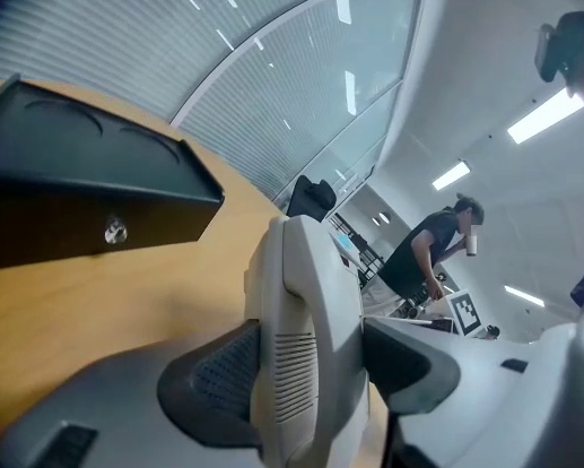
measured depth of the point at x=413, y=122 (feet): 8.0
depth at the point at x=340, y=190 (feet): 10.3
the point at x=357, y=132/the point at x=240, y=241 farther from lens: point at x=357, y=132
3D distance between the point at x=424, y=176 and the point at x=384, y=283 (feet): 12.9
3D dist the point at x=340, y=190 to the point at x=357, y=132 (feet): 5.2
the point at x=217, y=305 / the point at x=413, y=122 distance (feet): 13.0
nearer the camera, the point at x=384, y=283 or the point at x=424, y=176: point at x=384, y=283
